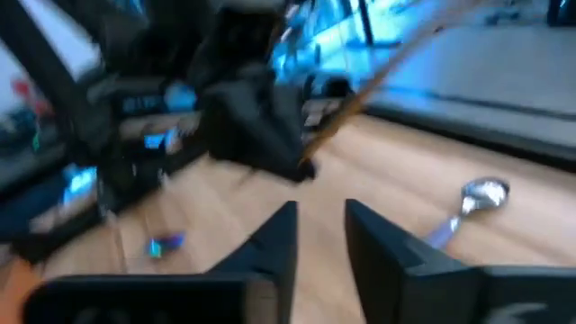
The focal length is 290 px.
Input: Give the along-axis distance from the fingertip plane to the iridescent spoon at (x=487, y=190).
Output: 158 millimetres
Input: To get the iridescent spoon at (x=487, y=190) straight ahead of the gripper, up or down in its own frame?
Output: down
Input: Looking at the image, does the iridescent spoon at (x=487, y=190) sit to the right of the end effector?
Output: yes
